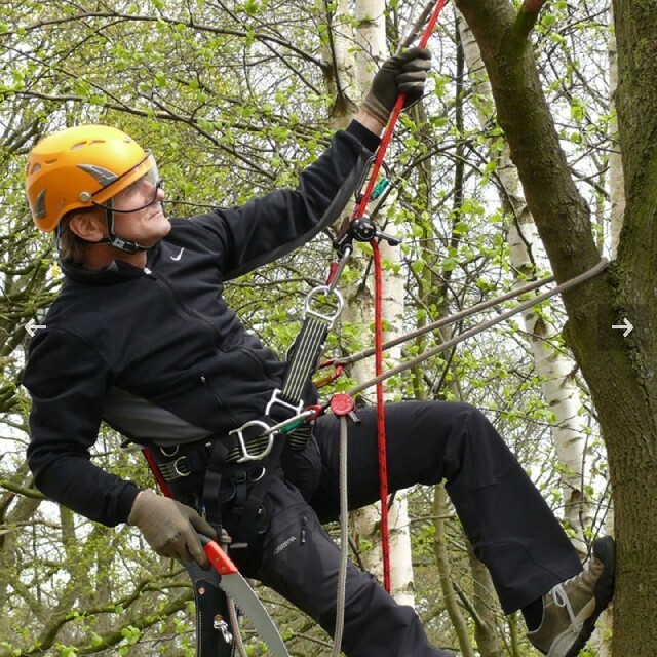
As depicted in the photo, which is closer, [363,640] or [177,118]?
[363,640]

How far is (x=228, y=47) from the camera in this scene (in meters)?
13.1

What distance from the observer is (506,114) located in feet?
16.4

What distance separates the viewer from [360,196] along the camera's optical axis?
6.71 m

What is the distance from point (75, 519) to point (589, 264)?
19874 millimetres

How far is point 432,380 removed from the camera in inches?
656

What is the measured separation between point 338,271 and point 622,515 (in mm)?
1578

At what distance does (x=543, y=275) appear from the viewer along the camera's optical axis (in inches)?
490

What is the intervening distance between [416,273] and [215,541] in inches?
239

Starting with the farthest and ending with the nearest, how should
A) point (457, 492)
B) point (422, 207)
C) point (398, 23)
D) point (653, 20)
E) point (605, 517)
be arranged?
point (398, 23) > point (422, 207) > point (605, 517) > point (457, 492) > point (653, 20)

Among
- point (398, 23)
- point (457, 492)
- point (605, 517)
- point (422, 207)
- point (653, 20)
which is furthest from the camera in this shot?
point (398, 23)

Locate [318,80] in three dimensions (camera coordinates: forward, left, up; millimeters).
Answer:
(18781, 89, 2253)

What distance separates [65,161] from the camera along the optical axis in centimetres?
624

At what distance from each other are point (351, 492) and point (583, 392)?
8489 millimetres

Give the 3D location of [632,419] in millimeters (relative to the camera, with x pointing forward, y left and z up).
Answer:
(4891, -720, -215)

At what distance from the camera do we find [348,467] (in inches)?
248

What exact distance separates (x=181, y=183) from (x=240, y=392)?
7.27 metres

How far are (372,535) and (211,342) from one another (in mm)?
3888

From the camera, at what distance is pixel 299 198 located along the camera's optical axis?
6.72 meters

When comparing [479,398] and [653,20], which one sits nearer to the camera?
[653,20]

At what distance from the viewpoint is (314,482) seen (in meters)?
6.35

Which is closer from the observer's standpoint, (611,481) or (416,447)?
(611,481)

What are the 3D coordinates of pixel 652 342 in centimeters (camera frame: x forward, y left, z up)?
(491, -77, -3)
